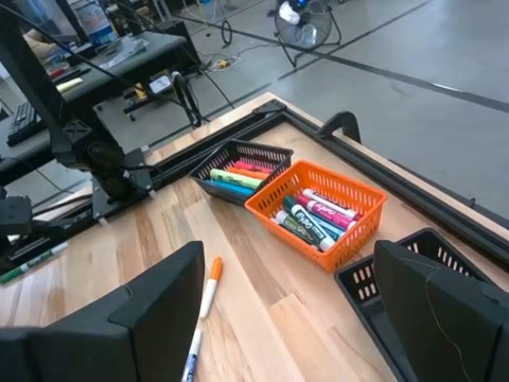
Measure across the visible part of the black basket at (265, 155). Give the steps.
Physical span ≈ 12.7 cm
Opposite edges: (210, 193), (267, 145)
Span in the image = √((267 − 210)² + (193 − 145)²) = 75 px
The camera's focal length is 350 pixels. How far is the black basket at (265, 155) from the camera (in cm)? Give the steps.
Depth = focal length × physical span ÷ span in the image = 350 × 12.7 ÷ 75 = 59.3 cm
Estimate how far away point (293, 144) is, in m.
0.647
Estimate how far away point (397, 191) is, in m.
0.457
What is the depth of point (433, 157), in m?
1.793
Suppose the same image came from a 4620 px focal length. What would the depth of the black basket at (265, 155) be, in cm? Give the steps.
Depth = focal length × physical span ÷ span in the image = 4620 × 12.7 ÷ 75 = 782.3 cm
